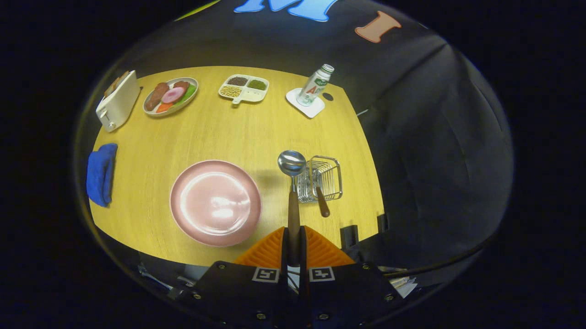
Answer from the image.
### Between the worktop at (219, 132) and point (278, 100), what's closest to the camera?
worktop at (219, 132)

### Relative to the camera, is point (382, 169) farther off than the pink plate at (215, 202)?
Yes.

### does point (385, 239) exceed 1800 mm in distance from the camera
No.

